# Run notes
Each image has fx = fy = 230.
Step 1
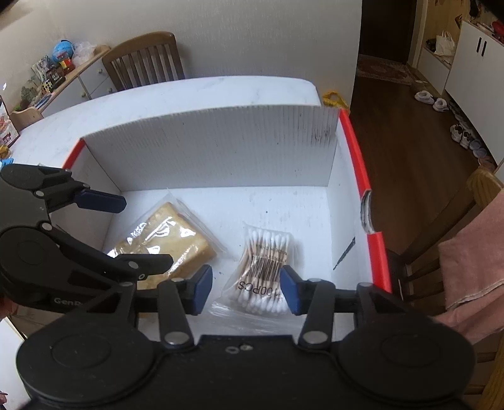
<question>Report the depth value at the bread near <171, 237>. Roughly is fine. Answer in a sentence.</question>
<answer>The bread near <171, 237> sits 22 centimetres from the camera.</answer>
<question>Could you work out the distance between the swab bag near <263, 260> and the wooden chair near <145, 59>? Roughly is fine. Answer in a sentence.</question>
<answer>Taking depth into account, the swab bag near <263, 260> and the wooden chair near <145, 59> are 125 centimetres apart.</answer>
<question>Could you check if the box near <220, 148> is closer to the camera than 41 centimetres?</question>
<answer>Yes</answer>
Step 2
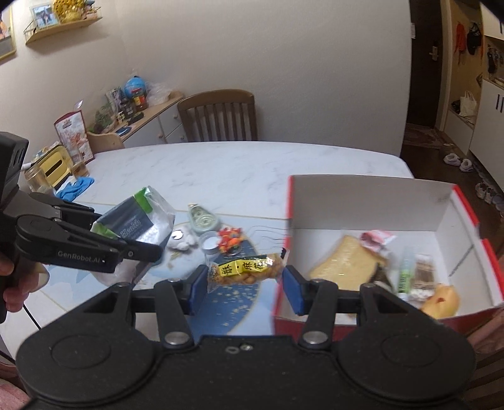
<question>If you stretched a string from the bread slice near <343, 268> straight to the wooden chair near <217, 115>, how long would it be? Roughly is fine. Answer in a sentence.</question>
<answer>The wooden chair near <217, 115> lies at a distance from the bread slice near <343, 268> of about 119 centimetres.</answer>
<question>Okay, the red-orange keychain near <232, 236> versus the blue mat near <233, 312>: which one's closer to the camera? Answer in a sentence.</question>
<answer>Comparing how far the red-orange keychain near <232, 236> and the blue mat near <233, 312> are from the camera, the nearer is the blue mat.</answer>
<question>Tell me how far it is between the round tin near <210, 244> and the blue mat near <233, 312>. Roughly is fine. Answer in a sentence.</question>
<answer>From the round tin near <210, 244> to the blue mat near <233, 312> it is 13 centimetres.</answer>
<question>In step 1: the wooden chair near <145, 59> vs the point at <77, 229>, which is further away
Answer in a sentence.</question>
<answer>Comparing the point at <77, 229> and the wooden chair near <145, 59>, the more distant object is the wooden chair near <145, 59>.</answer>
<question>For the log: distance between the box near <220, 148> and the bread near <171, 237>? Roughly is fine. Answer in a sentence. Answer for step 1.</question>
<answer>Going straight from the box near <220, 148> to the bread near <171, 237> covers 10 centimetres.</answer>
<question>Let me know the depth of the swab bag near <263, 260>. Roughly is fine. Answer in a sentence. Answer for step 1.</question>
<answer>The depth of the swab bag near <263, 260> is 20 centimetres.</answer>
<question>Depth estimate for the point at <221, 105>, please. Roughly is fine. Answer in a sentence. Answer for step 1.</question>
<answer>From where the picture was taken, the point at <221, 105> is about 37 centimetres away.</answer>
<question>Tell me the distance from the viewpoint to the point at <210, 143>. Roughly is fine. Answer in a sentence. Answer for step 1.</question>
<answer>The point at <210, 143> has a depth from the camera of 22 centimetres.</answer>
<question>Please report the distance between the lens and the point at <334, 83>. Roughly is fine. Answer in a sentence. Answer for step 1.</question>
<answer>The point at <334, 83> appears at a camera distance of 102 centimetres.</answer>
